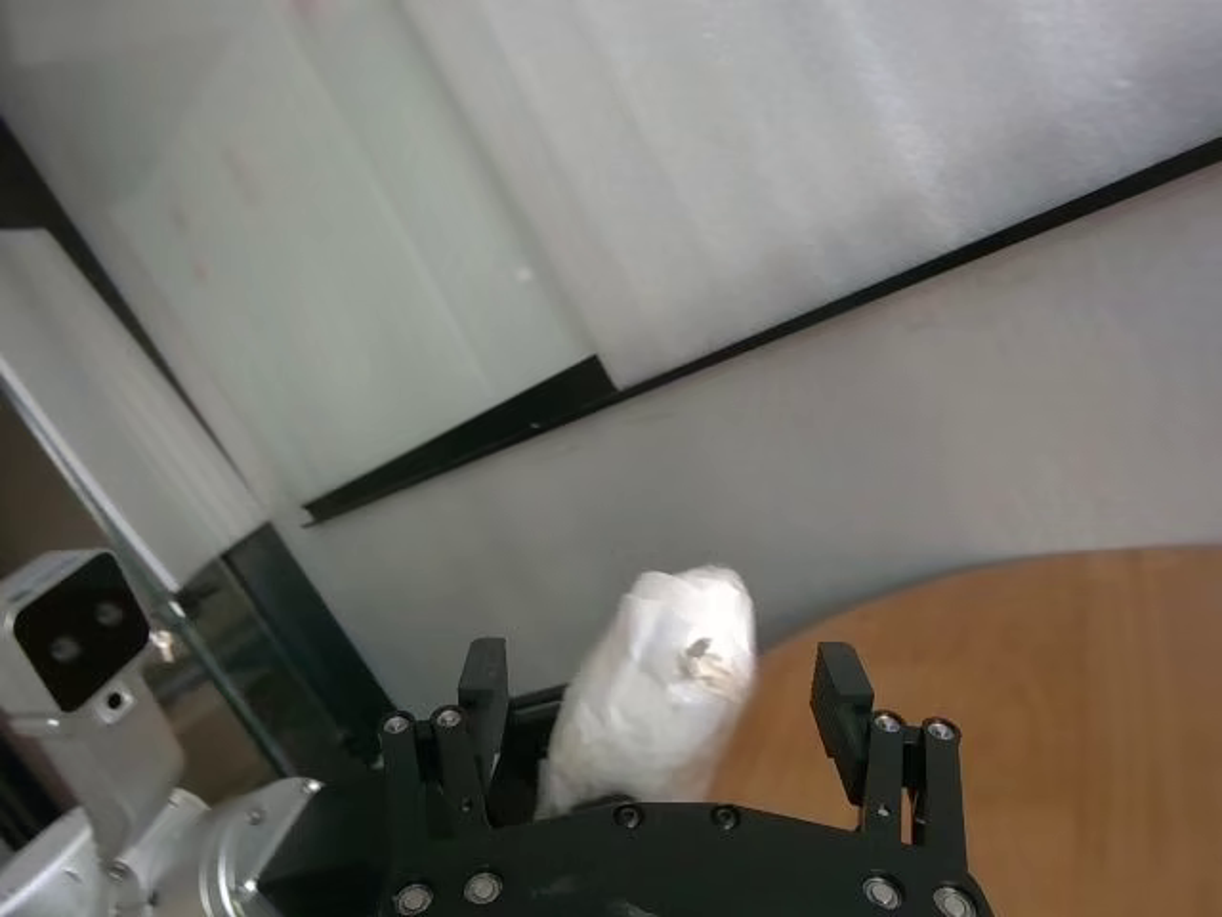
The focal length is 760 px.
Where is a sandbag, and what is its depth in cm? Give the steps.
Pixel: (652, 661)
Edges: (613, 794), (716, 566)
Size in pixels = sqrt((716 - 613)^2 + (794 - 566)^2) = 250 px
Actual size ≈ 6.7 cm
Depth = focal length * actual size / size in pixels = 760 * 6.7 / 250 = 20.4 cm
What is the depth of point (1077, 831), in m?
0.36
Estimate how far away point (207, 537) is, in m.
2.13
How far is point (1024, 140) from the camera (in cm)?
42.6
